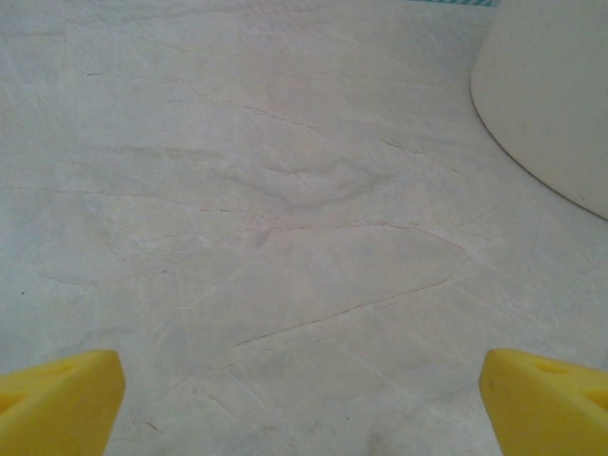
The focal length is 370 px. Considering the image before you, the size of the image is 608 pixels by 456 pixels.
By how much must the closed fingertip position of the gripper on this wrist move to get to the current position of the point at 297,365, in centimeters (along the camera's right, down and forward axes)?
(-0.1, 1.8, 5.2)

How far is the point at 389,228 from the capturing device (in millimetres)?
188

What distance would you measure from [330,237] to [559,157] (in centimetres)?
13.4

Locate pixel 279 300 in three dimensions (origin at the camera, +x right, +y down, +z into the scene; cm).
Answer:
(-0.8, 3.1, 16.1)

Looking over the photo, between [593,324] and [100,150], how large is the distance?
26.0 cm

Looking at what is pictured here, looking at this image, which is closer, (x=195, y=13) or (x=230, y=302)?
(x=230, y=302)

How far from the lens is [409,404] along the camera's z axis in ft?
0.46

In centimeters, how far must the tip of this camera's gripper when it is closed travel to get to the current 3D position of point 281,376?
5.4

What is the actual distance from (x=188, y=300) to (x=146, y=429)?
0.05 meters

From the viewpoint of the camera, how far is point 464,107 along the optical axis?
25.6 cm

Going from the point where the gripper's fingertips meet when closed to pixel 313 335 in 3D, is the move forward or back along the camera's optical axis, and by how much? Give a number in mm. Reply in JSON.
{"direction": "forward", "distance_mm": 60}

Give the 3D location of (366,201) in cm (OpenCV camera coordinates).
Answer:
(3.6, -1.4, 19.8)

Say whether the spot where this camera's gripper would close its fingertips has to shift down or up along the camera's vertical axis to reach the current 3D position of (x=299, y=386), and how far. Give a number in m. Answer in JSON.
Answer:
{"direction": "down", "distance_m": 0.024}

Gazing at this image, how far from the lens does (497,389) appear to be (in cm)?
8.6

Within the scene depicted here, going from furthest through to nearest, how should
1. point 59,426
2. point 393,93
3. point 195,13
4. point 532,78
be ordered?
point 195,13, point 393,93, point 532,78, point 59,426

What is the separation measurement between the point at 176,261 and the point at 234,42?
198 millimetres

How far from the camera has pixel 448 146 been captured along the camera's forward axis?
0.23m

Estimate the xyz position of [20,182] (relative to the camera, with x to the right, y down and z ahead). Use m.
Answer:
(-0.143, -0.024, 0.189)

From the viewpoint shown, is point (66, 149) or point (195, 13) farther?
point (195, 13)

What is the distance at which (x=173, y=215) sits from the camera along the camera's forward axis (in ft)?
0.60

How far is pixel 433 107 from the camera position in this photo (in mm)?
253

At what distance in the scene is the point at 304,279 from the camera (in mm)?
168

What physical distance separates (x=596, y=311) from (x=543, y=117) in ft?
0.34

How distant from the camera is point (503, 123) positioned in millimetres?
224

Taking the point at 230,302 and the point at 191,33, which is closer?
the point at 230,302

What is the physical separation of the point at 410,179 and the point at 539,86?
8.1 cm

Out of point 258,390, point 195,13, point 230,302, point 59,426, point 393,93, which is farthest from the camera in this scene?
point 195,13
